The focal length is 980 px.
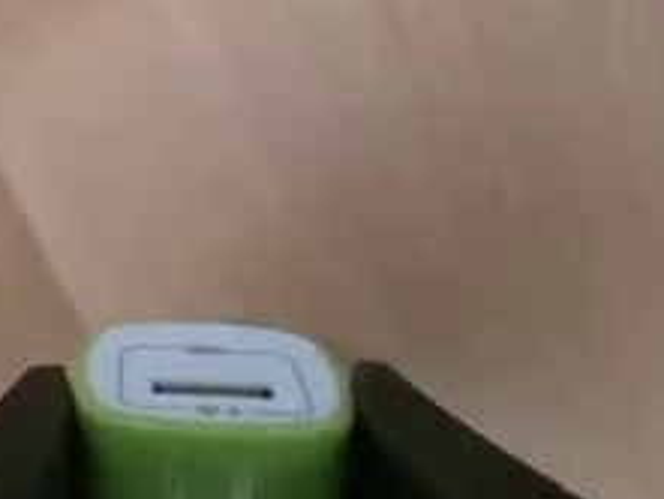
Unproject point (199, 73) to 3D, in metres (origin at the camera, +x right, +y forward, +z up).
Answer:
(-0.017, 0.123, 0.022)

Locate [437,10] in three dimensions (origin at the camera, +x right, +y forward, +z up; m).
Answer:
(0.012, 0.119, 0.028)

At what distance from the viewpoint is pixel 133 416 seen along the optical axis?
0.086 metres

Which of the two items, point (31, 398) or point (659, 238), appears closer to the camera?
point (31, 398)

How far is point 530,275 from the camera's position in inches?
4.95

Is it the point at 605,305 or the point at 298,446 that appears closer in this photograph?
the point at 298,446

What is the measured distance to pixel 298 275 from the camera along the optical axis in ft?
0.420

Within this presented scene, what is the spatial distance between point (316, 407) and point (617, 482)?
0.055 m

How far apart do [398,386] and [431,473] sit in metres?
0.022

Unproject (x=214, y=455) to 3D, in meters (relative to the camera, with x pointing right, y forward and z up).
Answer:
(-0.011, 0.087, -0.018)

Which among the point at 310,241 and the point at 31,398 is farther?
the point at 310,241

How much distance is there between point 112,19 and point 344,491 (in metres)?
0.065

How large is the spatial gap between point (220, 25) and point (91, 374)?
50 mm

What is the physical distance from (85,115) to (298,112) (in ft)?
0.091

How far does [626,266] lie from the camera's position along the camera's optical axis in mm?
125

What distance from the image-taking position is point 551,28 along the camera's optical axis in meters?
0.119

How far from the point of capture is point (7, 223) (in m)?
0.129

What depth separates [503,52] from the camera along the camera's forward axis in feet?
0.393

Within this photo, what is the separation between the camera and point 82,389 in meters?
0.090

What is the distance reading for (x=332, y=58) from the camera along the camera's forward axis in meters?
0.121
